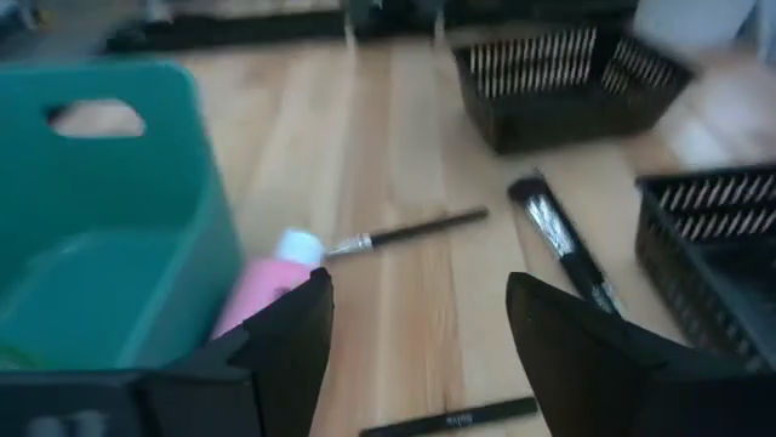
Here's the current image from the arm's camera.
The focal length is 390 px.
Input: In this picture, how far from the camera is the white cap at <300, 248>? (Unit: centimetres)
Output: 21.5 cm.
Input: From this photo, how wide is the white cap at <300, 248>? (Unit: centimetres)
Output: 2.6 cm.
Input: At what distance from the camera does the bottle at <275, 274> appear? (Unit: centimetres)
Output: 19.7 cm.
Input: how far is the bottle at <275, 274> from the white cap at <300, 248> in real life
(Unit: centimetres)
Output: 2.4 cm.
